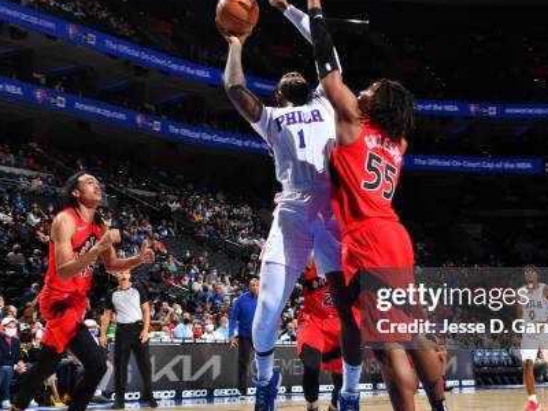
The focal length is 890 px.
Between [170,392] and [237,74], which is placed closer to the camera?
[237,74]

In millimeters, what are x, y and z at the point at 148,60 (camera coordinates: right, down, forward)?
(-4480, -5165, 32099)

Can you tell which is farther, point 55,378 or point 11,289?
point 11,289

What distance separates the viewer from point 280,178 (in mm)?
6479

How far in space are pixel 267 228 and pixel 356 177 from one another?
29892 mm

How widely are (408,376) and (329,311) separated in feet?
11.5

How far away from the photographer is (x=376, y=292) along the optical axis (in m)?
4.97

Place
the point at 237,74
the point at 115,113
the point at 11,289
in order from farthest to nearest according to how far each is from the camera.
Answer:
the point at 115,113, the point at 11,289, the point at 237,74

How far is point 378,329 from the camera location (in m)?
4.89

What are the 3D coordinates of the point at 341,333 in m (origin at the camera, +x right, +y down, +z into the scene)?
(0.45, 0.84, 5.87)

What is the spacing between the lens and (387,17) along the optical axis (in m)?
43.6

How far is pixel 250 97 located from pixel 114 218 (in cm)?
2025

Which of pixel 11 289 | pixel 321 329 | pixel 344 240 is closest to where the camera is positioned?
pixel 344 240

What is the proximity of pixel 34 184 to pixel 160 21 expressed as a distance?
47.0 ft

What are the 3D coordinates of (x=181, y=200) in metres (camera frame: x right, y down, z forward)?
(-3.30, -0.17, 31.94)

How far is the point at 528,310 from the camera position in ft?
40.2

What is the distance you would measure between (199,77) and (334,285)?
2840cm

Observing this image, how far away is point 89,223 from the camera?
709 cm

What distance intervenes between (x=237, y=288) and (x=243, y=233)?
21.7 feet

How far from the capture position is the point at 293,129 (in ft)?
21.1

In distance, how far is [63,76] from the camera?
110 ft

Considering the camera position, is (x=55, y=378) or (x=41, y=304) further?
(x=55, y=378)

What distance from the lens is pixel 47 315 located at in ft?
22.8
